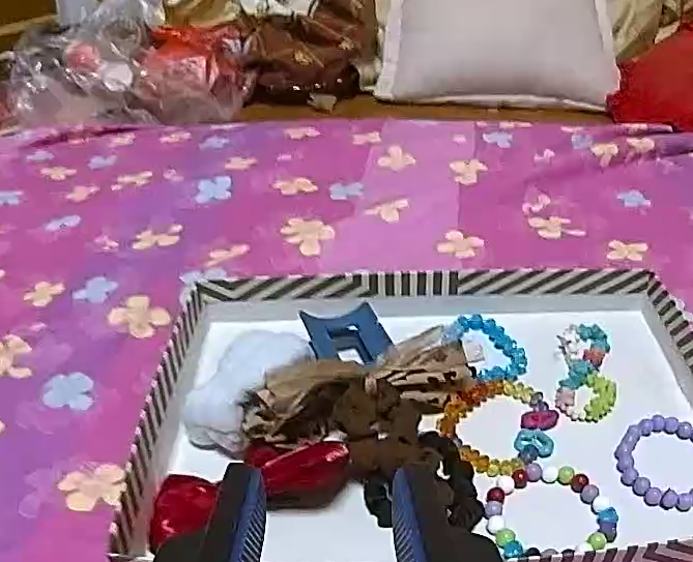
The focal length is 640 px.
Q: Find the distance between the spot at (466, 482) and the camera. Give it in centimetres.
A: 31.4cm
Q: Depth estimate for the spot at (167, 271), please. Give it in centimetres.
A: 52.6cm
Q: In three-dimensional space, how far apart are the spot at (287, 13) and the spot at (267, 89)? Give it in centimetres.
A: 13.0cm
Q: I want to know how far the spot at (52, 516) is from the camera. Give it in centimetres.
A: 31.2cm
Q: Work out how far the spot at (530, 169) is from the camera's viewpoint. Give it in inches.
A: 25.1in
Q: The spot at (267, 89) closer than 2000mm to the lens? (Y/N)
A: Y
